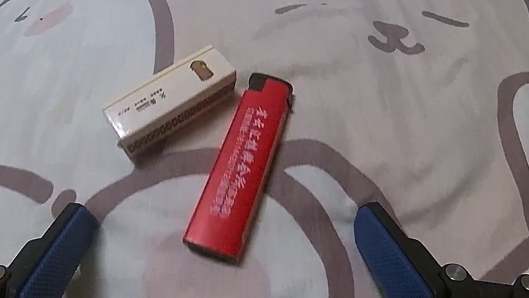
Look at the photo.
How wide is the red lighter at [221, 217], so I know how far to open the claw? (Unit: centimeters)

1.8 centimeters

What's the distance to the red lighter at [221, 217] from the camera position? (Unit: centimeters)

9.7 centimeters

